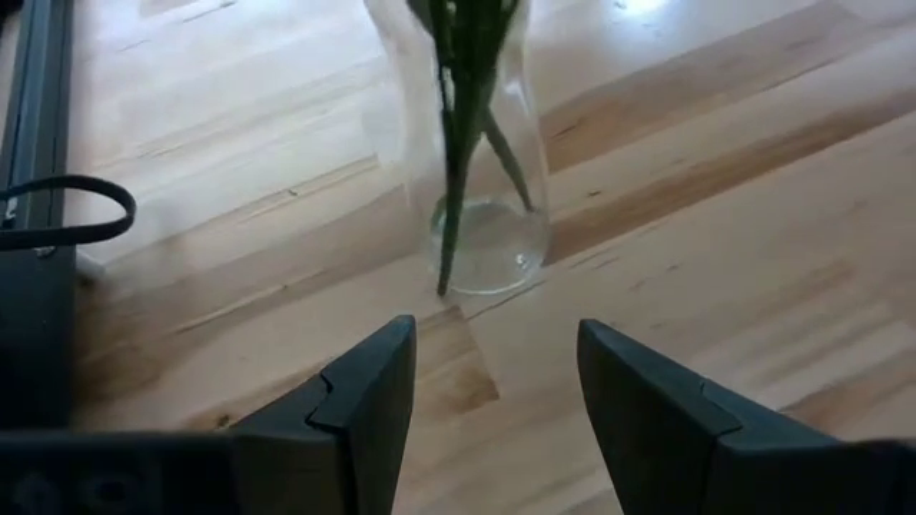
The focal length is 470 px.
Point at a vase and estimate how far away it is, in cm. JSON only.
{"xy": [494, 259], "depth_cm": 20.9}
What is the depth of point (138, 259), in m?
0.233
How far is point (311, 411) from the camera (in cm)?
6.3
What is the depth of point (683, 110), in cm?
23.9
